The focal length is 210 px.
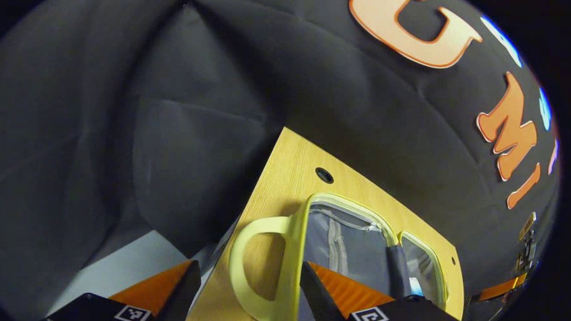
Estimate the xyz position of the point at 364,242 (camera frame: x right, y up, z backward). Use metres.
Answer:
(0.149, -0.161, -0.325)

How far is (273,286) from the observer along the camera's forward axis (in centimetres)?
19.3

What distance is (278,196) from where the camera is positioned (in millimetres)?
360

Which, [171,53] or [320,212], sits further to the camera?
[171,53]

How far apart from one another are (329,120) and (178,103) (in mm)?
413

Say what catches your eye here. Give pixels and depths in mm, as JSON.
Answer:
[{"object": "pale handle", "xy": [253, 270], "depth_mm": 199}]

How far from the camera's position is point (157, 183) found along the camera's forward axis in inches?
24.05

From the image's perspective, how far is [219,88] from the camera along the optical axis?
505mm

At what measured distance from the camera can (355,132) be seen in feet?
1.806

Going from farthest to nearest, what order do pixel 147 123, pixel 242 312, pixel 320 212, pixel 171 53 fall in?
pixel 147 123 → pixel 171 53 → pixel 320 212 → pixel 242 312

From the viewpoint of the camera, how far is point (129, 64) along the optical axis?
30.0cm

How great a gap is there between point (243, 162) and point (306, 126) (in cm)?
25.4

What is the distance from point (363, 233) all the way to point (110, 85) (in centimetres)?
60.9

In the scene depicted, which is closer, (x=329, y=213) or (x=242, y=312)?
(x=242, y=312)

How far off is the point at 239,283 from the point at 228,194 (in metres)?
0.618

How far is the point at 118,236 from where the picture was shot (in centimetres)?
62.2

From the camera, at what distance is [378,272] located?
276 mm

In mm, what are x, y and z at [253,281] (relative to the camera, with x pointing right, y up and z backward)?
(-31, -151, -188)
